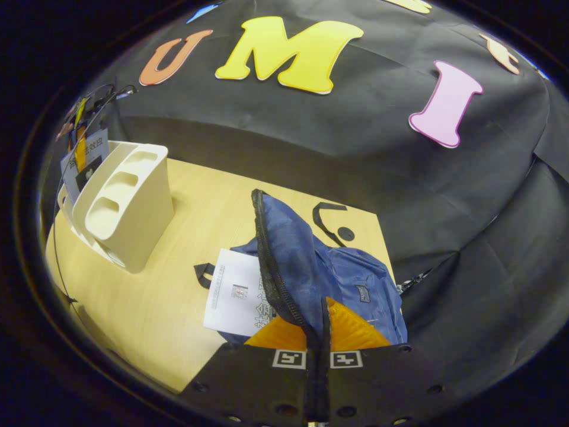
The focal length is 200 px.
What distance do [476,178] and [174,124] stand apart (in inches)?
40.95

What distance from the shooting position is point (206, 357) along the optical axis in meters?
0.23

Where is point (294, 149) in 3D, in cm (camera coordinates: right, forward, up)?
(2.5, 54.3, 21.1)

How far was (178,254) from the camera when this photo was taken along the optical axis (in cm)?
39.1

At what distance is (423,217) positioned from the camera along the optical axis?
22.73 inches

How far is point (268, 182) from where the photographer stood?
2.207ft

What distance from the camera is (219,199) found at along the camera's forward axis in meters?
0.56

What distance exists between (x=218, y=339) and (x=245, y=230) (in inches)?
11.86

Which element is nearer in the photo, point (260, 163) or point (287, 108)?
point (287, 108)

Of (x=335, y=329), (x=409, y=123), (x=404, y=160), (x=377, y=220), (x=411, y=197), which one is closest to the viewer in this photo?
(x=335, y=329)

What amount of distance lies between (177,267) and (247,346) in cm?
37.2

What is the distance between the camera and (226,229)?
0.48 metres

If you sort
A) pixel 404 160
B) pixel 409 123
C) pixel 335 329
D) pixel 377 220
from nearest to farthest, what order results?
pixel 335 329, pixel 409 123, pixel 404 160, pixel 377 220

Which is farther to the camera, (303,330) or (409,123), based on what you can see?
(409,123)

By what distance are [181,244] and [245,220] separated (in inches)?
7.28

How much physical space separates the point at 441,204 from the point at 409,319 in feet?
2.27

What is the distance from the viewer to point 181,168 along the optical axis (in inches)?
24.95

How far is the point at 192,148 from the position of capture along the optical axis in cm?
61.5

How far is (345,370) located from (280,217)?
0.12m

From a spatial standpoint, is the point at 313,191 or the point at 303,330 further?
the point at 313,191

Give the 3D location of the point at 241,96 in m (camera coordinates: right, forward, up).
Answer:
(-0.138, 0.460, 0.379)

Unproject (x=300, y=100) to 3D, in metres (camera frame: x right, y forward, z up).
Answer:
(0.027, 0.439, 0.341)

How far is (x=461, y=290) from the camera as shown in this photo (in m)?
0.48
